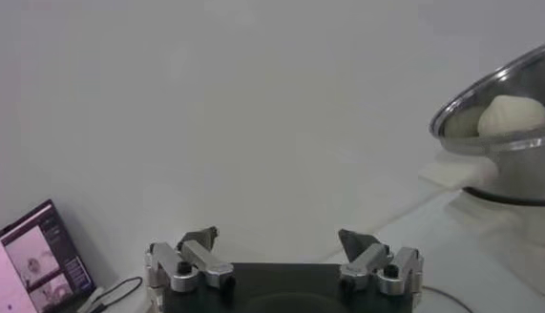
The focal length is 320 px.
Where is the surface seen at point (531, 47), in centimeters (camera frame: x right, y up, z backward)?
(50.2, 21.2, -61.3)

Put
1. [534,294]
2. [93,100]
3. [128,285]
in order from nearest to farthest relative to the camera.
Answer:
[534,294] → [128,285] → [93,100]

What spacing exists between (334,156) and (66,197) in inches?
24.47

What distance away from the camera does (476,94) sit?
1.453 feet

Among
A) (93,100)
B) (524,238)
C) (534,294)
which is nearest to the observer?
(524,238)

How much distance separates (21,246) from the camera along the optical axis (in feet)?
2.29

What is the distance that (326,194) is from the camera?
0.69 m

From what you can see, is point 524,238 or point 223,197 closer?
point 524,238

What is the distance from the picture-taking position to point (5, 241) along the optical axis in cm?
70.4

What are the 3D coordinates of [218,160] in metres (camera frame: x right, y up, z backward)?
(-0.119, -0.009, -0.687)

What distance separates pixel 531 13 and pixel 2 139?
114.0cm

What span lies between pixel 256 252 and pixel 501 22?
68.9cm

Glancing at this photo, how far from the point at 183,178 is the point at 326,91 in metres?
0.36

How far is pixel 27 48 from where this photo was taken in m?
0.66

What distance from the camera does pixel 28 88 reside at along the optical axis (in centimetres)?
67.5

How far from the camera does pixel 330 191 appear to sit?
2.263 feet

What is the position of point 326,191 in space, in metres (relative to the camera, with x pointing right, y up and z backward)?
(0.119, -0.076, -0.690)

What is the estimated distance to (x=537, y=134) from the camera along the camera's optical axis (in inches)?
10.01

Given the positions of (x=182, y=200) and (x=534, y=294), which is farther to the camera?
(x=182, y=200)

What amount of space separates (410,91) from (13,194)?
922mm

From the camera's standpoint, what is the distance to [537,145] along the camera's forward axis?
0.26 metres

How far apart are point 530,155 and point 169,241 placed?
679 mm
